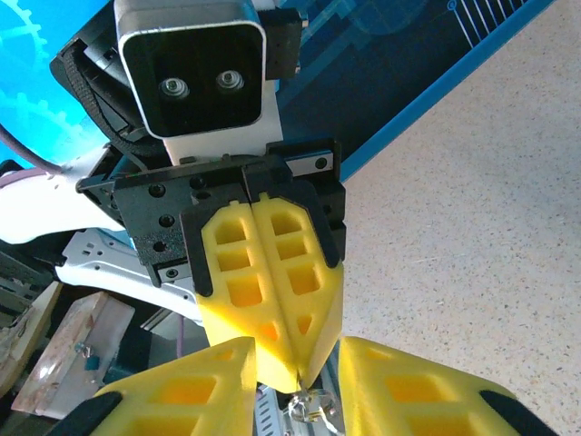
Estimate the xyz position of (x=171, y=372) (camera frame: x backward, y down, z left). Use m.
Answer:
(-0.072, 0.032, 0.025)

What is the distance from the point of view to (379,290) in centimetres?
48.4

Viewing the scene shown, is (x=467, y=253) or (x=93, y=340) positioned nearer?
(x=467, y=253)

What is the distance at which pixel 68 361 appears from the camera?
65.4 centimetres

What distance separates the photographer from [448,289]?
418mm

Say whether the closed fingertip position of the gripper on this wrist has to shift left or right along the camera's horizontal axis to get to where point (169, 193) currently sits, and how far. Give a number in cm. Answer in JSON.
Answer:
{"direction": "left", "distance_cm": 5.3}

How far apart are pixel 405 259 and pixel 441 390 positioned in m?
0.438

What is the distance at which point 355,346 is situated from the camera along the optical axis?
82 mm

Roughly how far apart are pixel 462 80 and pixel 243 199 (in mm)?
616

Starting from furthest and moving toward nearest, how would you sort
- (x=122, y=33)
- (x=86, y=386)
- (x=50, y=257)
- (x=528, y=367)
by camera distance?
(x=86, y=386)
(x=50, y=257)
(x=528, y=367)
(x=122, y=33)

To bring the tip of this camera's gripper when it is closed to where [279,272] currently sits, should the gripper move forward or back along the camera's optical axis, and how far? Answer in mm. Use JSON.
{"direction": "forward", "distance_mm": 26}

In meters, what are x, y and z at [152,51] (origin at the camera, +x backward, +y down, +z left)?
(-0.109, -0.052, 0.044)

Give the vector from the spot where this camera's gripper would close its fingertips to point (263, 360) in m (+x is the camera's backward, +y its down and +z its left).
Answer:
(-0.016, 0.008, 0.010)

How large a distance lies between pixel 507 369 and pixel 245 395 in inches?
13.79

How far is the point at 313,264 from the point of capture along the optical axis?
123 millimetres

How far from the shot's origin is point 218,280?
11.6 cm

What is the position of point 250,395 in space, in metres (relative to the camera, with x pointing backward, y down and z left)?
(-0.084, 0.042, 0.010)

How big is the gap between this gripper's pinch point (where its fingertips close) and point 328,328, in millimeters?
27

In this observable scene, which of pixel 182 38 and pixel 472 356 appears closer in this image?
pixel 182 38

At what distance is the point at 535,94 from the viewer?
489mm

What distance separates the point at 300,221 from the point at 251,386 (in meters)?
0.062

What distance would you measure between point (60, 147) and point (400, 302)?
1.885 ft

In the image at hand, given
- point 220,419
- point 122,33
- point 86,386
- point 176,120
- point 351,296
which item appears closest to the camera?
point 220,419

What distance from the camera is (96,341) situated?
2.267 feet

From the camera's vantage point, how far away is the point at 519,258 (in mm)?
382

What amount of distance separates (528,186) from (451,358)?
0.224 meters

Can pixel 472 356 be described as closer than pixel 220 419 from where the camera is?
No
